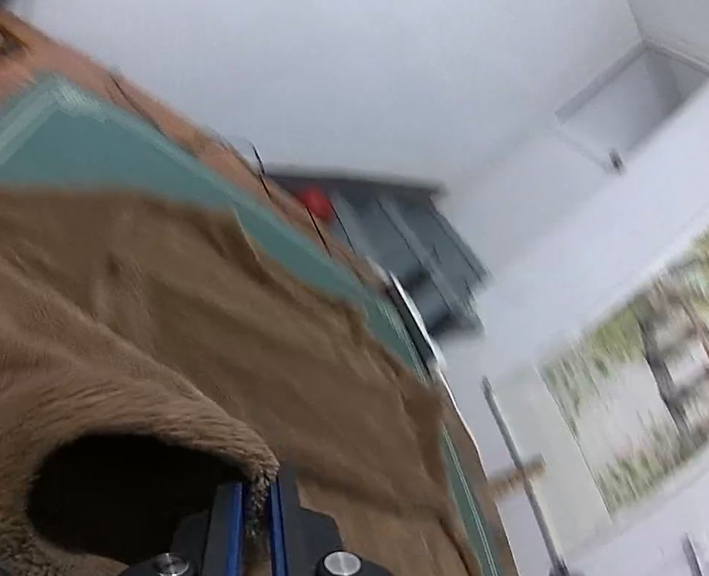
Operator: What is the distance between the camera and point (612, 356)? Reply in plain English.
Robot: Depth: 144 centimetres.
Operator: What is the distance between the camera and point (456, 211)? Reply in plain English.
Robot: Depth: 244 centimetres.
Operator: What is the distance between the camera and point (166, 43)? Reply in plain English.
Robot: Depth: 161 centimetres.
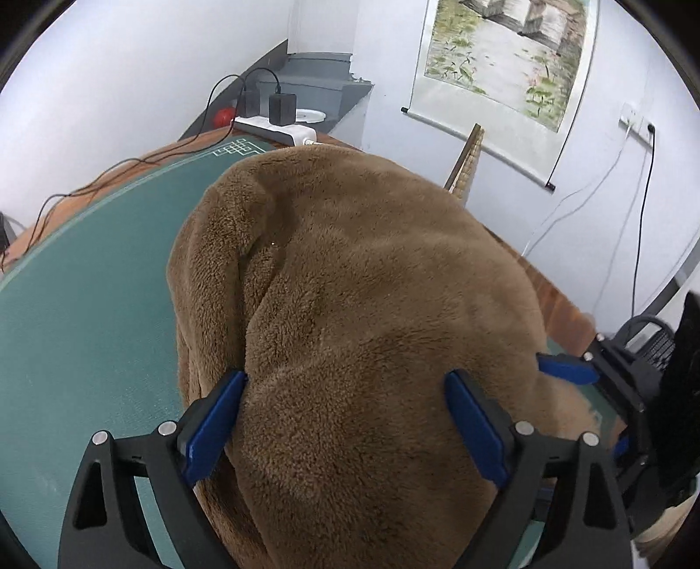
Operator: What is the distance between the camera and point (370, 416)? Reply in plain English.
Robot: Depth: 8 centimetres.
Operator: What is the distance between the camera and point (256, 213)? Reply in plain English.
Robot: Depth: 13 centimetres.
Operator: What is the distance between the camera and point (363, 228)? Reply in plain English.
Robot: Depth: 15 centimetres.
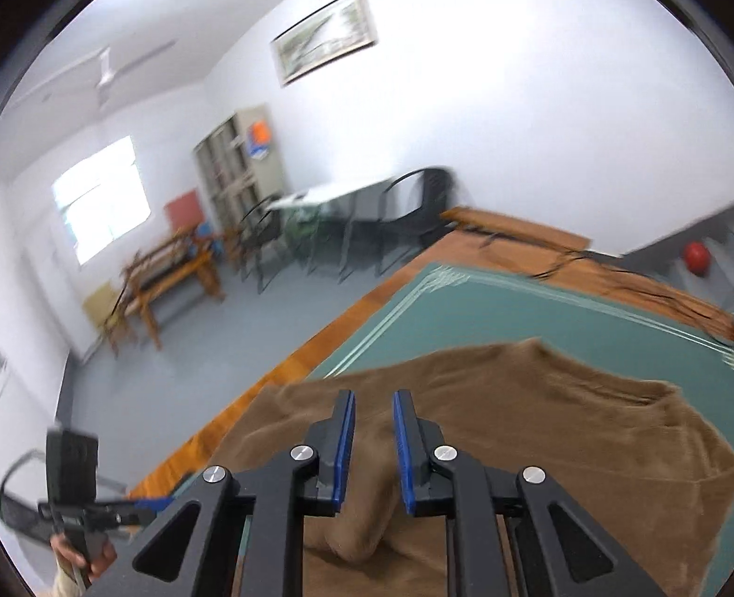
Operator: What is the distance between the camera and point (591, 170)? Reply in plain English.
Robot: Depth: 119 centimetres.
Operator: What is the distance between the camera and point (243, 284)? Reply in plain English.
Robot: Depth: 258 centimetres.
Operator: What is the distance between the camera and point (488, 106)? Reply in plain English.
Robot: Depth: 140 centimetres.
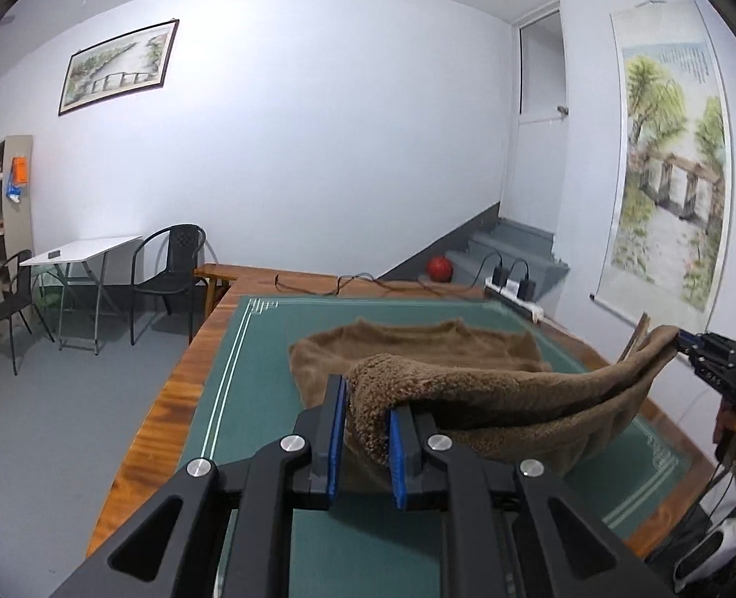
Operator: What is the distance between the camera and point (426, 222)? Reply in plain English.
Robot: Depth: 227 centimetres.
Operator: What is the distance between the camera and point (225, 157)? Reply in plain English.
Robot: Depth: 178 centimetres.
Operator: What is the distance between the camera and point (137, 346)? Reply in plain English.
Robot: Depth: 162 centimetres.
